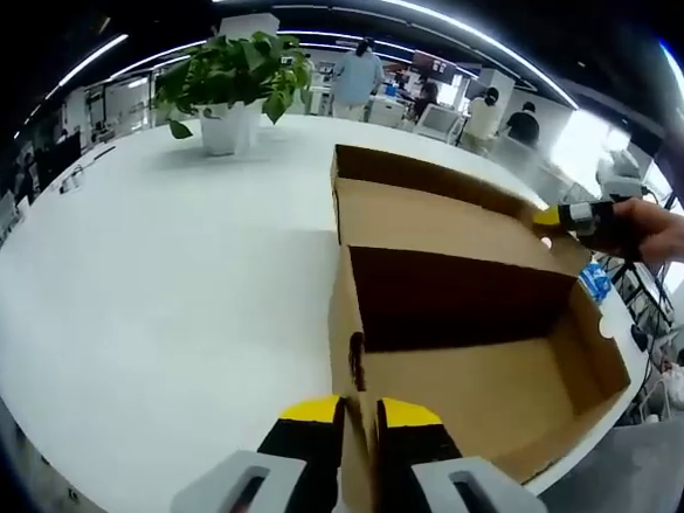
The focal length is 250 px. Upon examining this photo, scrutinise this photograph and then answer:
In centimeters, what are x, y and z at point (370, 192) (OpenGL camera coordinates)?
(2.7, 6.4, -23.6)

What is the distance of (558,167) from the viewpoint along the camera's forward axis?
2910 millimetres

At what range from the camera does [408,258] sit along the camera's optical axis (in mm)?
155

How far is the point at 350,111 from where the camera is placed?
241.8 cm

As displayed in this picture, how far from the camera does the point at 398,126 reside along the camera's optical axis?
267.2 centimetres

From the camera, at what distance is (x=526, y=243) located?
0.22 m

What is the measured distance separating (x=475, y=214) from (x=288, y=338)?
236mm

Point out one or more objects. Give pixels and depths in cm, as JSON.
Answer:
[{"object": "open shoe box", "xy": [468, 331], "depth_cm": 19.8}, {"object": "bench", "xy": [164, 284], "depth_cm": 21.1}]

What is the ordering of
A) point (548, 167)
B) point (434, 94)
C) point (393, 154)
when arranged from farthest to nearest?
1. point (548, 167)
2. point (434, 94)
3. point (393, 154)

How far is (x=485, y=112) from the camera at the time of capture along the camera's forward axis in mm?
2378

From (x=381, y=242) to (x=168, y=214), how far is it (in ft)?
1.07

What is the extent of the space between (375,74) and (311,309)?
274.7cm

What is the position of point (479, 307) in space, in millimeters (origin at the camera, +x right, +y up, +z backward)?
(120, -43, -187)

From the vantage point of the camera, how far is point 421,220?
0.20 m

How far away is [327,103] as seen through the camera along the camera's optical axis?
8.323 ft

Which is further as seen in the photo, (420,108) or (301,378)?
(420,108)

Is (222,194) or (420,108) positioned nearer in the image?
(222,194)

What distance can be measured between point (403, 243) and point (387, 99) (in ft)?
10.12
